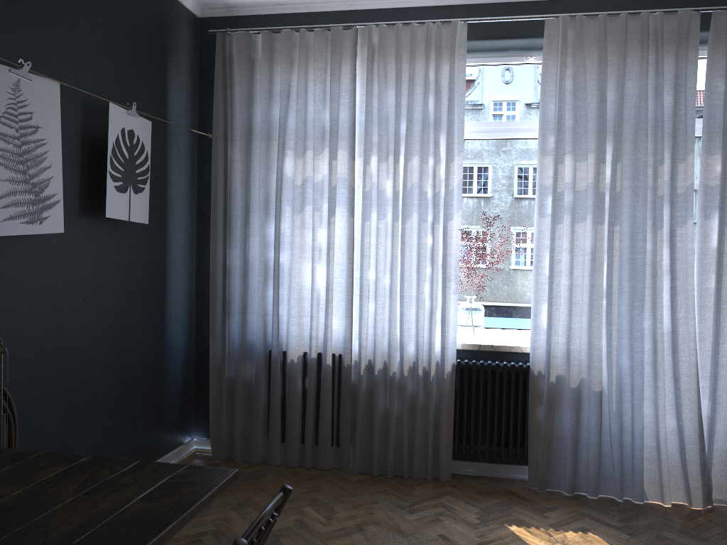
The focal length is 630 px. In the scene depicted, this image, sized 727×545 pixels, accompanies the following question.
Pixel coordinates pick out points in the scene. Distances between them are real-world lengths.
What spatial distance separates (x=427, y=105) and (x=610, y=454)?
7.59 ft

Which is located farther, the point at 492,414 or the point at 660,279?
the point at 492,414

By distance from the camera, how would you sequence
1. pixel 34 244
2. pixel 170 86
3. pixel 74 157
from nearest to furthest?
pixel 34 244 < pixel 74 157 < pixel 170 86

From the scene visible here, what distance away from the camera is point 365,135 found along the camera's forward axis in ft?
12.6

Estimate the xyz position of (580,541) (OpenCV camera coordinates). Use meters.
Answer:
(1.06, 1.26, 3.06)

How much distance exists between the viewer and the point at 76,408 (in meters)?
3.09

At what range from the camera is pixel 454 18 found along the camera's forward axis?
12.9ft

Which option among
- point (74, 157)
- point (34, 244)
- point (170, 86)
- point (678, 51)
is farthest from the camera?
point (170, 86)

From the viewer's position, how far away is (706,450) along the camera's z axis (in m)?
3.56

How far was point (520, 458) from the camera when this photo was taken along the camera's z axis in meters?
3.94

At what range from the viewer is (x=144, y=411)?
12.2 feet

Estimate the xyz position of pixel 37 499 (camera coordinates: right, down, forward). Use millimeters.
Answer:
(-825, 549, 1595)

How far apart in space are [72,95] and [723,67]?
3429 millimetres

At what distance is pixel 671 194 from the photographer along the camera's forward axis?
3518 millimetres

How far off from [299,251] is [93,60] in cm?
156

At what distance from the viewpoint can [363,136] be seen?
3.88 meters

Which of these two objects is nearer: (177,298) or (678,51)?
(678,51)

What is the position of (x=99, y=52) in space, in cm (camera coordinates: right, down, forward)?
(-134, -116, 318)

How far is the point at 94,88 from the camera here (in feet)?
10.3

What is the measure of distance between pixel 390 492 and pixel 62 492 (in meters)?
2.32

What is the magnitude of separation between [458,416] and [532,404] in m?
0.45

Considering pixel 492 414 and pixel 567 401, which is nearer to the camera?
pixel 567 401

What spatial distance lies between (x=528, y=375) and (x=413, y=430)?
0.78m
